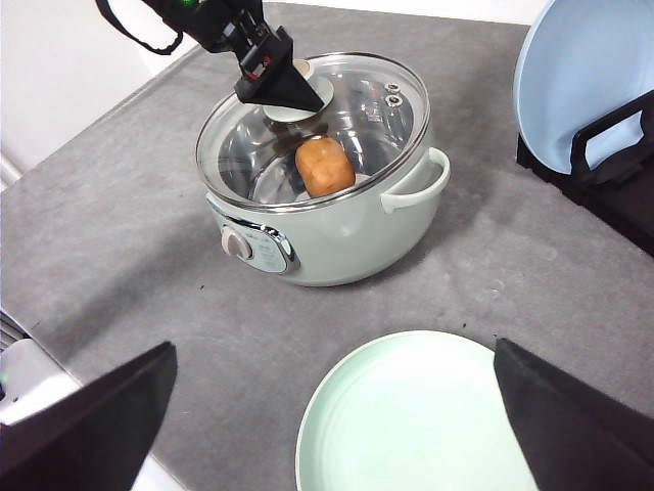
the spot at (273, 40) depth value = 39.4 centimeters
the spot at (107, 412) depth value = 9.0 centimeters
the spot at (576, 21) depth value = 44.8 centimeters
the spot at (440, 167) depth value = 42.6 centimeters
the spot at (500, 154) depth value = 56.8 centimeters
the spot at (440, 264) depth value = 48.6 centimeters
